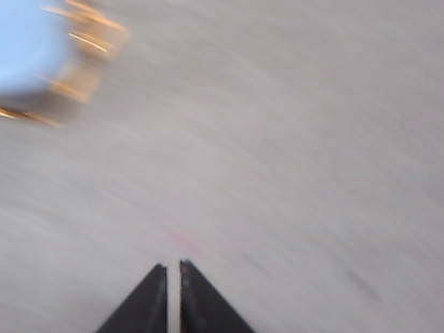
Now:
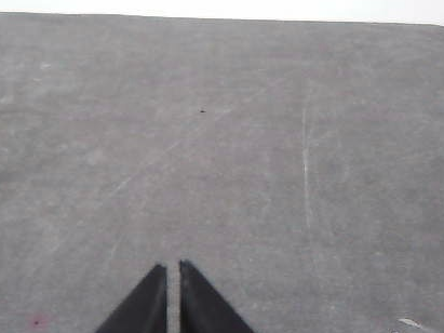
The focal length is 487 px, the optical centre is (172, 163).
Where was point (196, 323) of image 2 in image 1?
on the gripper
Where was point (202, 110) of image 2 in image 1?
[376, 31]
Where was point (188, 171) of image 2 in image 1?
[355, 106]
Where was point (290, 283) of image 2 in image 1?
out of view
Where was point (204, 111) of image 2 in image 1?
[378, 33]
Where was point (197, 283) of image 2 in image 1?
on the gripper
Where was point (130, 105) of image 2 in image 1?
[292, 15]
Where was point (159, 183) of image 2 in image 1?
[322, 116]
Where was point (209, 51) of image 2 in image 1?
out of view
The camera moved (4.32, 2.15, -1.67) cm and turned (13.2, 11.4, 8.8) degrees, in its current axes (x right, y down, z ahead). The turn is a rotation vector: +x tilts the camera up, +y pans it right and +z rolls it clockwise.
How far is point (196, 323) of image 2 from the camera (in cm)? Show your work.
Match in image 1: it moves with the camera, so can't triangulate
Estimated depth ≈ 9.3 cm
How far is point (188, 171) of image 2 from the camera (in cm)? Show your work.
Match in image 1: (355, 106)
Lens distortion: small
With the camera's turn undone = (355, 106) rotated by (-13.2, -11.4, -8.8) degrees = (248, 200)
Disparity in x = 248 − 188 = 60 px
Pixels from centre = 248 − 172 = 76 px
Depth = (focal length × move right − pixels from centre × move ahead) / disparity = (487 × 4.32 − 76 × (-1.67)) / 60 = (2103.84 − (-126.92)) / 60 = 2230.76 / 60 = 37.2 cm
